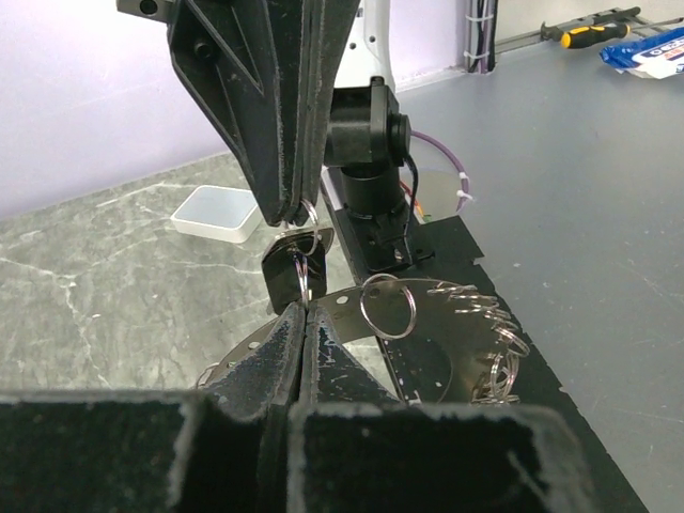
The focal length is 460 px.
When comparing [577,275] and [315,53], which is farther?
[577,275]

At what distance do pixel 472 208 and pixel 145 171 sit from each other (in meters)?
0.522

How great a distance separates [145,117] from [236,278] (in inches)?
13.58

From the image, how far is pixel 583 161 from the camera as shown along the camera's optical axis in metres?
0.530

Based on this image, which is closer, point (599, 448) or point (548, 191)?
point (599, 448)

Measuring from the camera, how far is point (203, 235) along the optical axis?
1.810 feet

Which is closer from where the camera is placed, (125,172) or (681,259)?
(681,259)

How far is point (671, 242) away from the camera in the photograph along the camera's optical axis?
431 millimetres

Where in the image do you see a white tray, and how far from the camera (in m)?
[216, 212], 0.551 m

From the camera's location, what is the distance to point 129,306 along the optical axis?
1.621ft

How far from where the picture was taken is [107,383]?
0.428m

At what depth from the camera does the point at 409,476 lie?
0.031 metres

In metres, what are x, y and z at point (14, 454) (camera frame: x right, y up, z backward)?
(-0.022, -0.014, -0.030)

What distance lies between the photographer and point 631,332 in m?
0.374

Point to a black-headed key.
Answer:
(284, 269)

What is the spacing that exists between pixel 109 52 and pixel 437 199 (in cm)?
47.8

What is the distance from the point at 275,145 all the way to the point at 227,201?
448mm

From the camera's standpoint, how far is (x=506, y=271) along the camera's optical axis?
43.7 cm

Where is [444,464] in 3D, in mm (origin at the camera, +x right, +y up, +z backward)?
(7, -14, -31)
